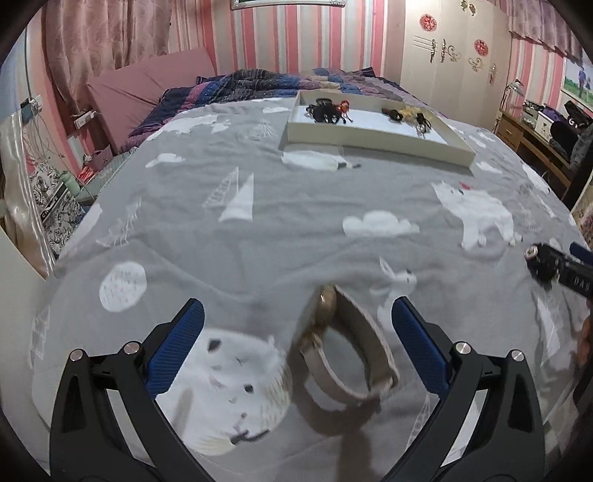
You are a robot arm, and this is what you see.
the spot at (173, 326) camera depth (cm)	8
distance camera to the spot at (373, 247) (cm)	20
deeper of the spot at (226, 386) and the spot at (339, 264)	spot at (339, 264)
